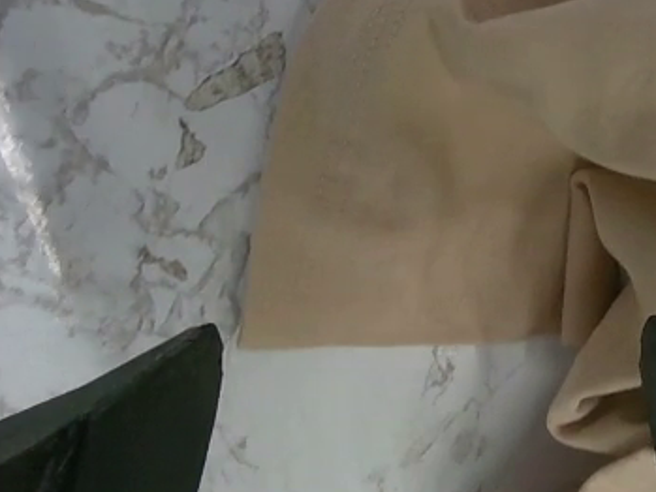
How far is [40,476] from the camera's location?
8.7cm

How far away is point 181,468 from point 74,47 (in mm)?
93

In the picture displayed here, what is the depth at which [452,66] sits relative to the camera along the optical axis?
166 mm

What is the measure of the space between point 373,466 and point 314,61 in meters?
0.124

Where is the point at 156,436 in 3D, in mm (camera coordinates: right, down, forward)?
(-26, 30, 120)

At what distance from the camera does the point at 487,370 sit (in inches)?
8.77

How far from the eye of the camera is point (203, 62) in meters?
0.173

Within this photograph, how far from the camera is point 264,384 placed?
0.679 feet

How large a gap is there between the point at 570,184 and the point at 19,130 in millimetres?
139

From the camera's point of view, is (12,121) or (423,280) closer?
(12,121)

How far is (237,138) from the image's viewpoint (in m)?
0.181

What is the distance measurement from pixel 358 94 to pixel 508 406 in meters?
0.114

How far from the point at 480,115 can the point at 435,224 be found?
0.103 feet

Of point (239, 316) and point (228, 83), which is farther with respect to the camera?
point (239, 316)

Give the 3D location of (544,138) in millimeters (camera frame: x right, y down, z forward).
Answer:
(59, -30, 195)

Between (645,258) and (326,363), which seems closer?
(645,258)

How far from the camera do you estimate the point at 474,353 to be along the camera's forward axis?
21.9 centimetres

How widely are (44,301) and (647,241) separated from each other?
14.8 centimetres

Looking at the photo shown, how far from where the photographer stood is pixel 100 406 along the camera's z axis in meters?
0.104

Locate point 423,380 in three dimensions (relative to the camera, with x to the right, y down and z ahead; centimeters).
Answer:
(2.9, 4.0, 21.8)

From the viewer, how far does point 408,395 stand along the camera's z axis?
0.219 meters
